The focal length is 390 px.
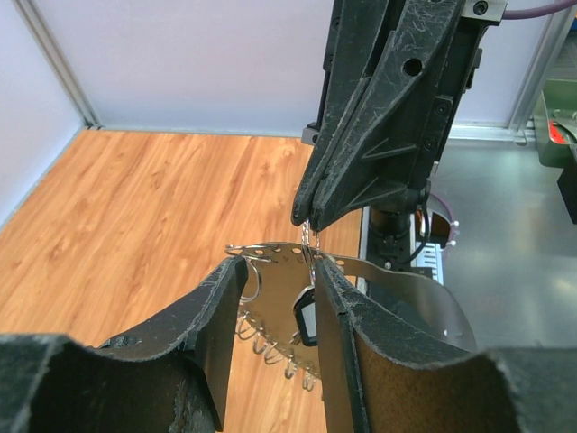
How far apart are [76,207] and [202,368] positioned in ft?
2.71

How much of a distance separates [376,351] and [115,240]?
2.403 ft

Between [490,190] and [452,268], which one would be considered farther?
[490,190]

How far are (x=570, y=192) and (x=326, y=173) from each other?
2.239ft

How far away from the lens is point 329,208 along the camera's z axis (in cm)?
15.9

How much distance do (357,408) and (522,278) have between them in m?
0.63

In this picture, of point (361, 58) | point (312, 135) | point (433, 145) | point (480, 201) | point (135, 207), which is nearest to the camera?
point (361, 58)

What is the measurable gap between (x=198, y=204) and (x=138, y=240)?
0.432 ft

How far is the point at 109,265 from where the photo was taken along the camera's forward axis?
0.68 m

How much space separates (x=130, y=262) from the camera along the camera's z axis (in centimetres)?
68.2

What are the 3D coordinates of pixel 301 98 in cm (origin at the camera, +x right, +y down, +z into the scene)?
(2.8, -26.1, 86.7)

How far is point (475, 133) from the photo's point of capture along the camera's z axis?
0.82m

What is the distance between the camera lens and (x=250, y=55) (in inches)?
31.89

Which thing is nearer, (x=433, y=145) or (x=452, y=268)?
(x=433, y=145)

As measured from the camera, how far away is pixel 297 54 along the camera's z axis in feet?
2.59

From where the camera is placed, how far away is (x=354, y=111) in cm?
16.8

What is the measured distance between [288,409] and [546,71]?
0.74 m

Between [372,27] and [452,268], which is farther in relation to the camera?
[452,268]

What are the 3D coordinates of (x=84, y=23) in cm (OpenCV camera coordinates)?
(-43.5, -41.2, 81.6)

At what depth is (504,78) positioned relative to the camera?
2.465 feet

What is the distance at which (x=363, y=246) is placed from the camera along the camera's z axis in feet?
2.17

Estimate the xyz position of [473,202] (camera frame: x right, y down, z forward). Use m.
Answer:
(0.331, -0.025, 0.703)

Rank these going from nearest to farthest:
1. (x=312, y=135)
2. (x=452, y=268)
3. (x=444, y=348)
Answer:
(x=444, y=348) → (x=312, y=135) → (x=452, y=268)
